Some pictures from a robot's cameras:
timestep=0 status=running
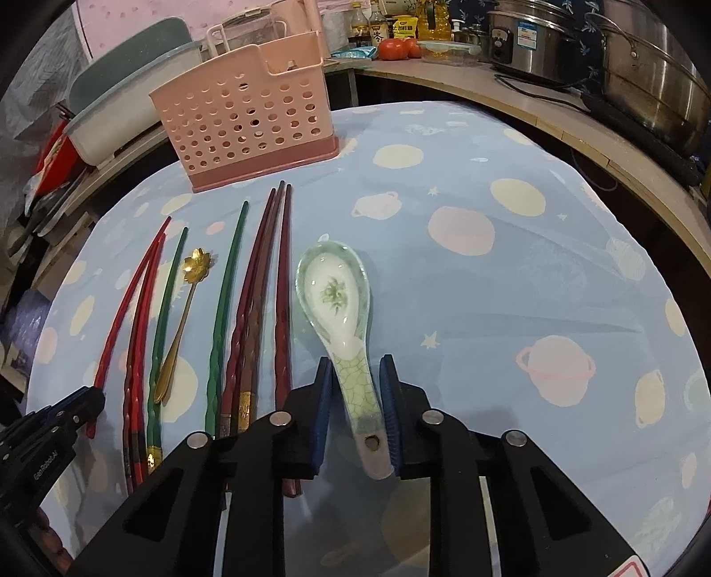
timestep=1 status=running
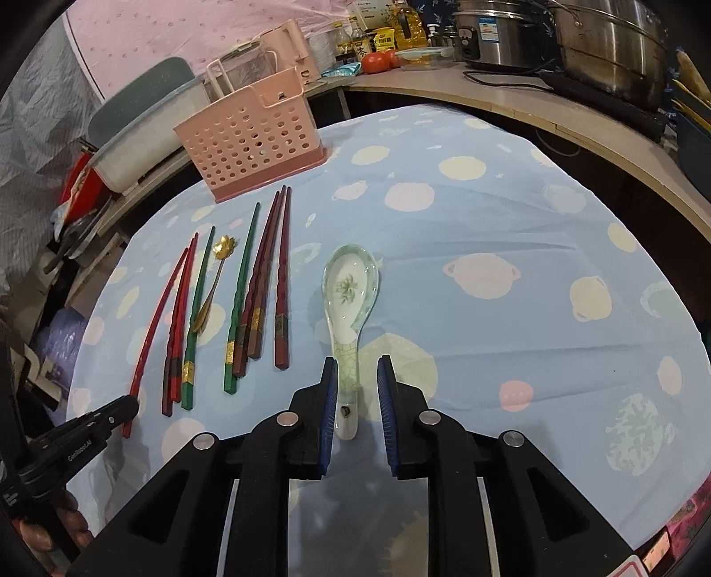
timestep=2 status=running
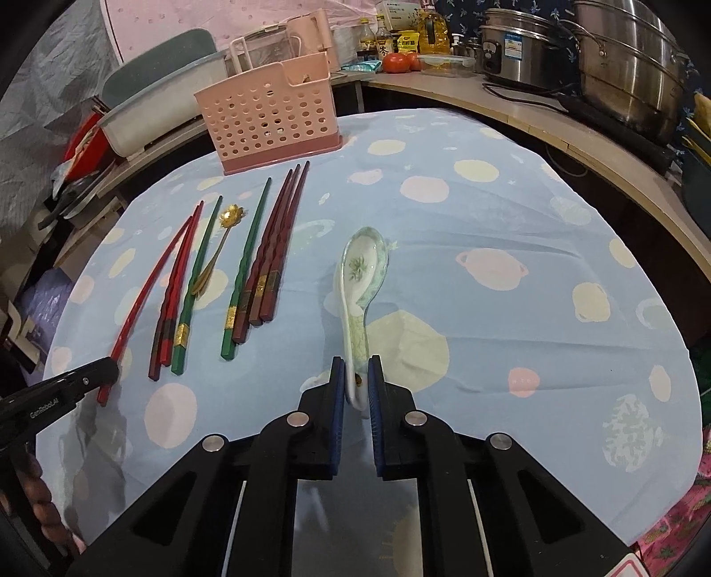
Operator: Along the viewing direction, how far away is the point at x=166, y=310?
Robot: around 18.9 centimeters
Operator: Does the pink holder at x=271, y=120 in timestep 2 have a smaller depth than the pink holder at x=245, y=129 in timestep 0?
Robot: no
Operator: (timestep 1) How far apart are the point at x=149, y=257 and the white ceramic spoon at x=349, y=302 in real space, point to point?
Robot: around 36.4 centimeters
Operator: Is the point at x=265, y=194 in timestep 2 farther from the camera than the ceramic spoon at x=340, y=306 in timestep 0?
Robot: yes
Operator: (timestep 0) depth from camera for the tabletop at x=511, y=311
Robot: around 13.5 centimeters
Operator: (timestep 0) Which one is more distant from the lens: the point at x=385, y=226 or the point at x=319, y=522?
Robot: the point at x=385, y=226
